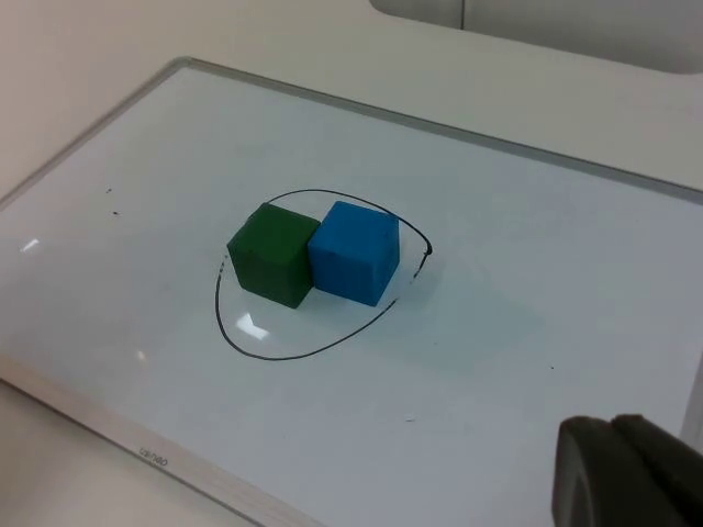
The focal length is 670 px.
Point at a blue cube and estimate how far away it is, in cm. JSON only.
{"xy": [355, 246], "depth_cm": 46.0}
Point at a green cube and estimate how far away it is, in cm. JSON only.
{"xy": [267, 249], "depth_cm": 46.2}
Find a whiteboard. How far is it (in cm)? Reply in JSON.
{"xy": [553, 306], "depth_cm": 48.0}
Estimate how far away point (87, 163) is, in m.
0.63
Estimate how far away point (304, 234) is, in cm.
47.1
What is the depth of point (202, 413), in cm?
43.8
